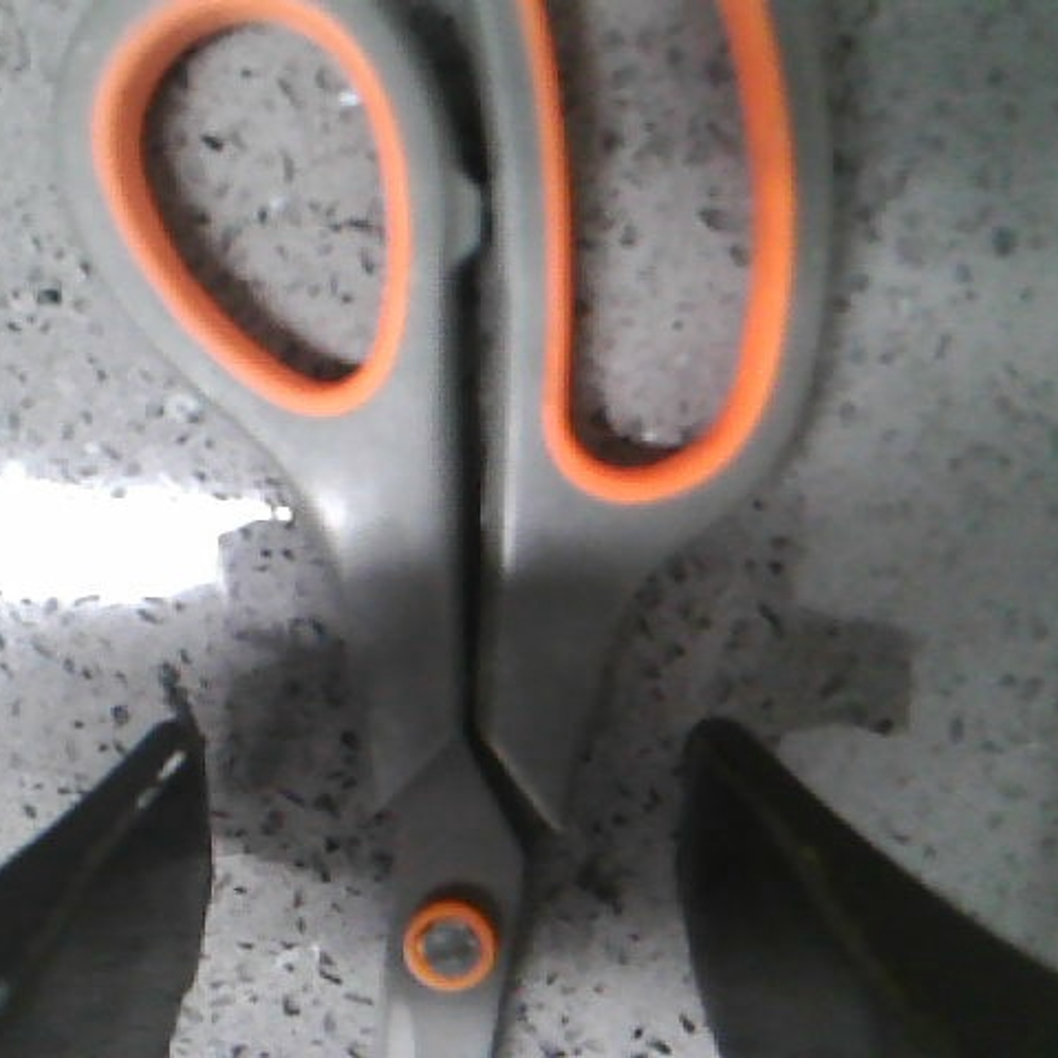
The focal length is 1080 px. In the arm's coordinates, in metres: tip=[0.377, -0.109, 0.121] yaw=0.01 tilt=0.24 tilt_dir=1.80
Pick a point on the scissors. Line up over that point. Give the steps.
Scissors: pixel (492, 571)
Where the gripper would land: (461, 779)
Gap right in the picture ≈ 0.004 m
Gap up in the picture ≈ 0.024 m
Picture right, in the arm's axes = (cos(yaw), sin(yaw)) = (cos(0.01), sin(0.01)) = (1.000, 0.010)
Picture up, in the arm's axes = (-sin(yaw), cos(yaw)) = (-0.010, 1.000)
Move = gap right × picture right + gap up × picture up = 0.004 × (1.000, 0.010) + 0.024 × (-0.010, 1.000) = (0.004, 0.024) m
Target = tip + move = (0.377, -0.109) + (0.004, 0.024) = (0.381, -0.085) m
Length of the move = √(0.004² + 0.024²) = 0.024 m
Lined up before moving (within 0.02 m)? 0.024 ≥ 0.02, so no
